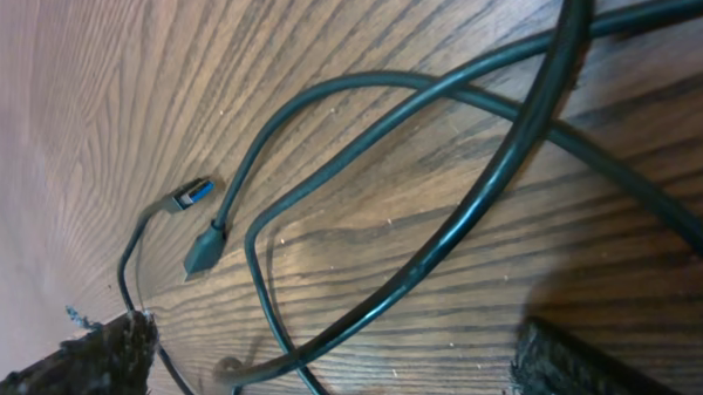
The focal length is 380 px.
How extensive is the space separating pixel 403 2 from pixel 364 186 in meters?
0.054

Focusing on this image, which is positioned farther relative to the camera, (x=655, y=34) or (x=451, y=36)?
(x=451, y=36)

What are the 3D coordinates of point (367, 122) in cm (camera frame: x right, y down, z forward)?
(0.5, -2.3, 11.5)

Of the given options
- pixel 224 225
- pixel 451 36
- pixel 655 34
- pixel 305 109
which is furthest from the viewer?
pixel 224 225

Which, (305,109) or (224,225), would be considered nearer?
(305,109)

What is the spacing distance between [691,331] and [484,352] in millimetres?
49

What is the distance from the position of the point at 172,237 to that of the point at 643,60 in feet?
0.740

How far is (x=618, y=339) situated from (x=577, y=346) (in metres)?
0.023

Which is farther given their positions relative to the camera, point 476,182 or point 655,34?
point 476,182

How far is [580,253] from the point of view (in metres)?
0.089

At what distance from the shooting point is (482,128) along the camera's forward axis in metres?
0.095

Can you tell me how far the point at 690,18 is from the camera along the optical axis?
2.66 inches

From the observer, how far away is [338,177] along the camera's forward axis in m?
0.129

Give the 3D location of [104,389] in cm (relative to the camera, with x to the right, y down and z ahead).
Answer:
(-4.8, 3.7, 7.2)

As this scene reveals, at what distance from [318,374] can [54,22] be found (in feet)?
0.911

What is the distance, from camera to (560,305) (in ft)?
0.314

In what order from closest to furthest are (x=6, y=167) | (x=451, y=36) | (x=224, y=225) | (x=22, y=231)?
1. (x=451, y=36)
2. (x=224, y=225)
3. (x=6, y=167)
4. (x=22, y=231)

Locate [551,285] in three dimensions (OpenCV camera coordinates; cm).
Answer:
(5.0, 2.2, 9.6)

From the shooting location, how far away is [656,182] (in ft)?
0.252

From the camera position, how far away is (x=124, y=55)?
196 millimetres

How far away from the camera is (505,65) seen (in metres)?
0.087

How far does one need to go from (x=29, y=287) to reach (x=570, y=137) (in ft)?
2.676

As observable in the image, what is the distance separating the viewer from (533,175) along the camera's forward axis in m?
0.091
